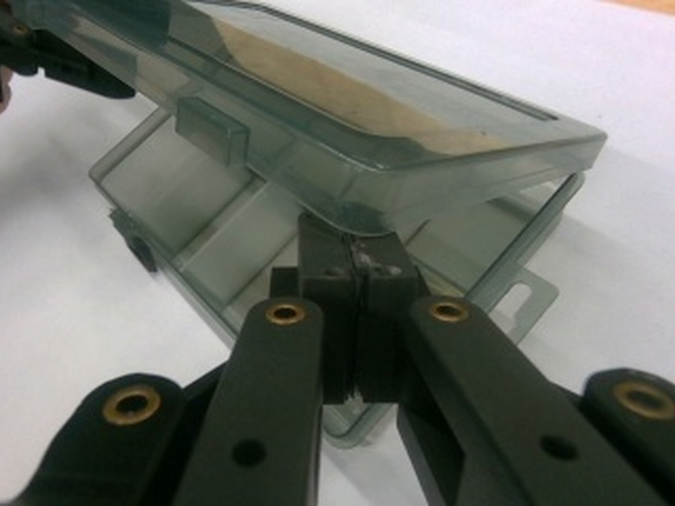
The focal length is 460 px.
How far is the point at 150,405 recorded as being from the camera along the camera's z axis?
0.192 feet

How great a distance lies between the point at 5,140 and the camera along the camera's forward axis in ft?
1.146

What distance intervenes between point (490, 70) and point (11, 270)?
31.2 cm

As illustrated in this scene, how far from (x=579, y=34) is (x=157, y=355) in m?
0.274

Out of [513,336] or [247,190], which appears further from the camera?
[247,190]

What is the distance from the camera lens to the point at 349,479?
0.573ft

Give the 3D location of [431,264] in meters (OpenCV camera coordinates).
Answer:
(0.041, 0.005, 0.208)

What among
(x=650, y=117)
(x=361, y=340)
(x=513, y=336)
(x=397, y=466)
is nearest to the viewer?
(x=361, y=340)

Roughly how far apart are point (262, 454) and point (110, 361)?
0.208 m

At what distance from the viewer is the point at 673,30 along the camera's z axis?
236mm

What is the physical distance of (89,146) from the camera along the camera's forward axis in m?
0.316

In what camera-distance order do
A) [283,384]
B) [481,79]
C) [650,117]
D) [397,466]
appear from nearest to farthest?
[283,384], [397,466], [650,117], [481,79]

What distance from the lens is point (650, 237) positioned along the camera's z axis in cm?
19.2

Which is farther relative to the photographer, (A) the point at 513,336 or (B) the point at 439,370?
(A) the point at 513,336

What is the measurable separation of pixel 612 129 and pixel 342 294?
0.643 ft

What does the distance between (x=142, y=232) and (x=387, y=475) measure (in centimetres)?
14.9

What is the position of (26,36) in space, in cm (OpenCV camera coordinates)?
(-13.4, -9.3, 18.6)

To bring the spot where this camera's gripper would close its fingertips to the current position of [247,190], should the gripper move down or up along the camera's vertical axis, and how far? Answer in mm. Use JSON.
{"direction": "up", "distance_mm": 42}

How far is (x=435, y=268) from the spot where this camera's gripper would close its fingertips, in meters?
0.103

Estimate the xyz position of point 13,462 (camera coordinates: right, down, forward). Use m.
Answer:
(-0.159, 0.103, 0.213)

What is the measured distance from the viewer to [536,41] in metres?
0.255

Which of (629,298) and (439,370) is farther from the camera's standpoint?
(629,298)

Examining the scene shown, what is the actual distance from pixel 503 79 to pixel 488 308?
5.92 inches

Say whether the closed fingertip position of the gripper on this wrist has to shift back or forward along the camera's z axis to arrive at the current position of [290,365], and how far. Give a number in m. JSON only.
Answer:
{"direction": "back", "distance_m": 0.049}

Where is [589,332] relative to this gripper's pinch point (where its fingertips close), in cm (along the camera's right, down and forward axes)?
(9.5, 2.4, 6.8)

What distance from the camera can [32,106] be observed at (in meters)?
0.362

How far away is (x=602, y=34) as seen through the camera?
0.247 m
